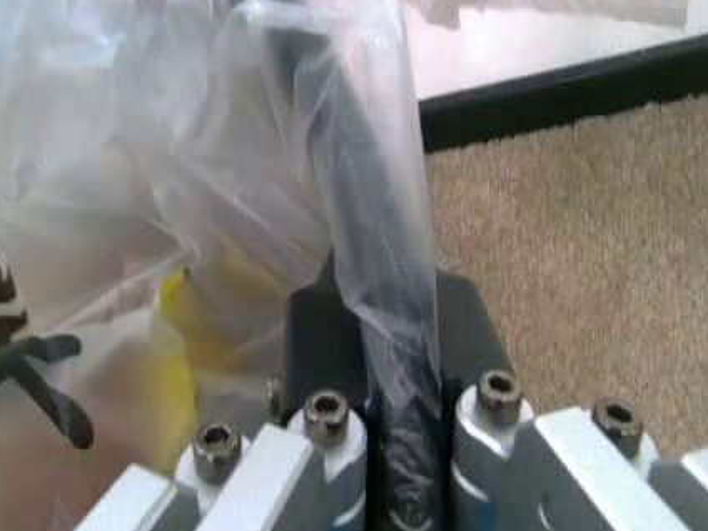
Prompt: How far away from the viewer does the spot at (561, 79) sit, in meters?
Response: The camera is 0.481 m from the spot at (561, 79).

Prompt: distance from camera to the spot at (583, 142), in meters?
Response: 0.503 m or so.

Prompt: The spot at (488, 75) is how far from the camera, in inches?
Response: Depth: 18.8 in.

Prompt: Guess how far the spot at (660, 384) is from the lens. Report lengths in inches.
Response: Its depth is about 16.3 in.

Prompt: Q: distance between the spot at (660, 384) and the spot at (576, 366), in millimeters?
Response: It comes to 56 mm.

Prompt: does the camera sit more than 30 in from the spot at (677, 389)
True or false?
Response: false

